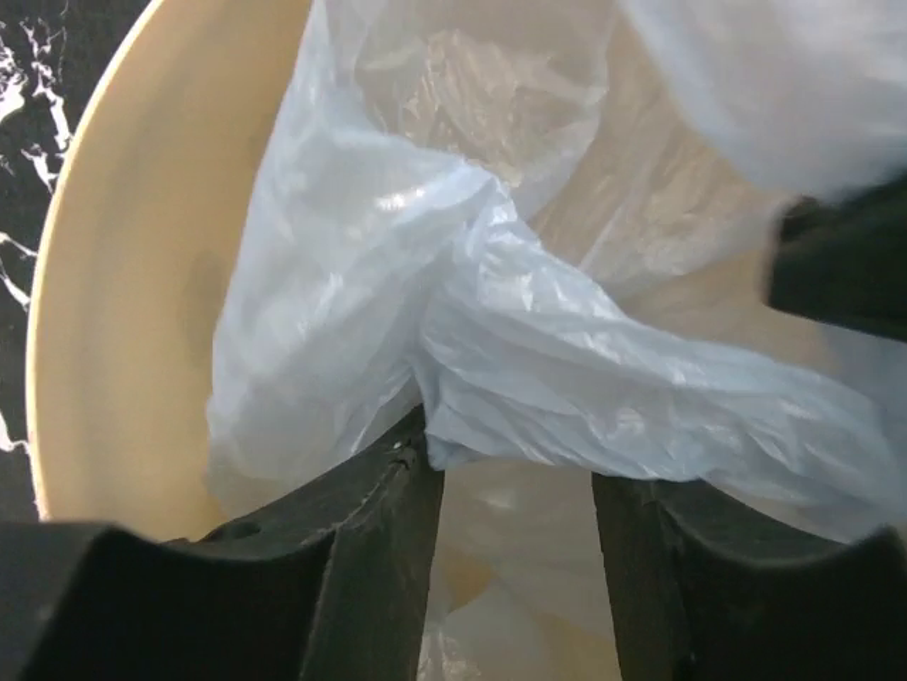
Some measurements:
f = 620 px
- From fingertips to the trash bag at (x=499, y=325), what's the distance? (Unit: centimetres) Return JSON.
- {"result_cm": 4.9}
